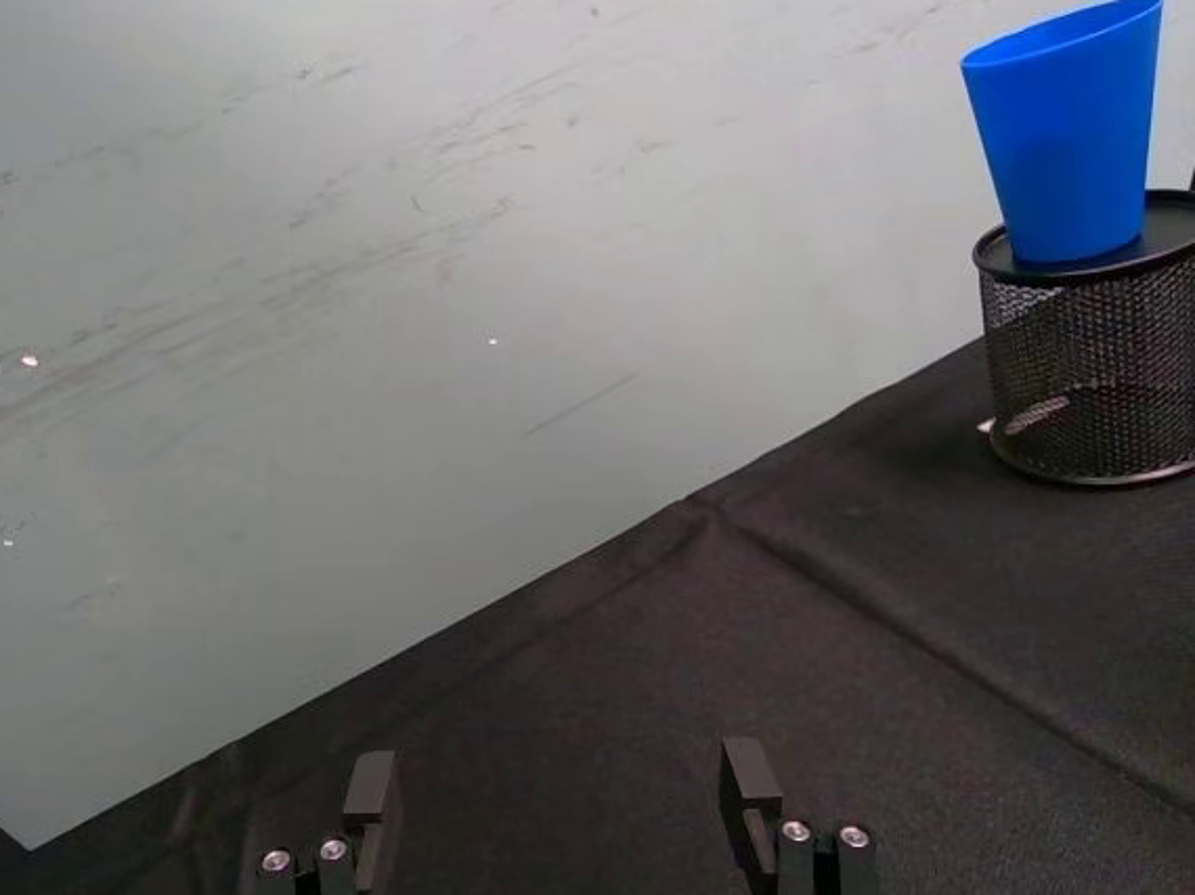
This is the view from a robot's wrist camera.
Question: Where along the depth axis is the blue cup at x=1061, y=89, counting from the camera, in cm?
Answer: approximately 28.5 centimeters

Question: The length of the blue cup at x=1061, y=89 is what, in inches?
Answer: approximately 3.6 inches

